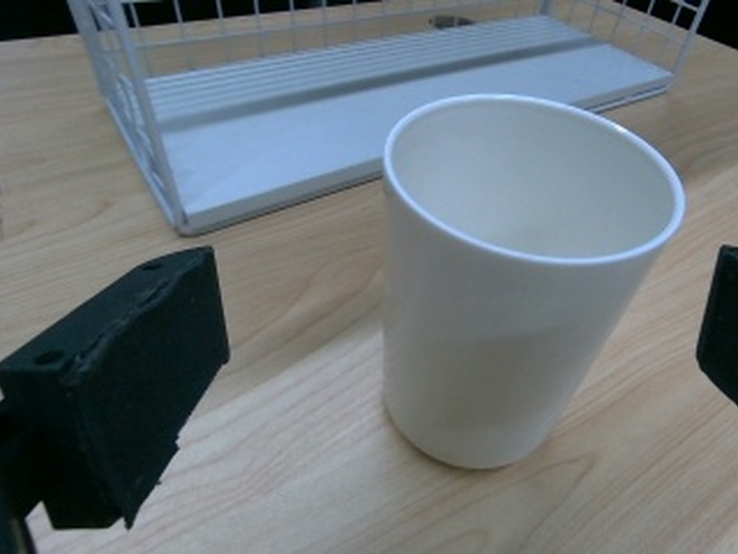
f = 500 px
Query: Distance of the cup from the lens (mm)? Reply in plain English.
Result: The cup lies at roughly 103 millimeters from the camera.
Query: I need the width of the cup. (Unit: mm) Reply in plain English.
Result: Width-wise, the cup comes in at 60 millimeters.
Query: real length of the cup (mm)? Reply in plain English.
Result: Judging from the image, the cup is about 112 millimeters long.
